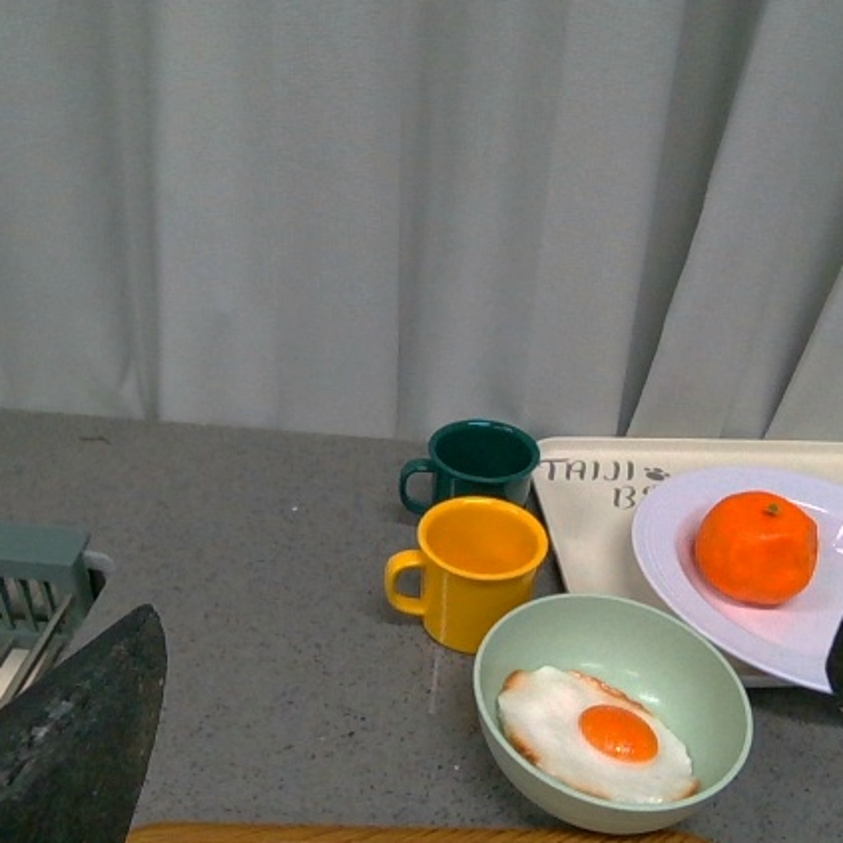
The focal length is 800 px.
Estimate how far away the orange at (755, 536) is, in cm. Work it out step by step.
True size ~ 7.3 cm
Edges: (755, 491), (755, 604)
Size in pixels = 604 - 491 = 113 px
Depth = focal length * true size / size in pixels = 800 * 7.3 / 113 = 51.7 cm
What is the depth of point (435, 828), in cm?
36.8
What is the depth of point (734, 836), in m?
0.385
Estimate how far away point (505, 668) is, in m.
0.422
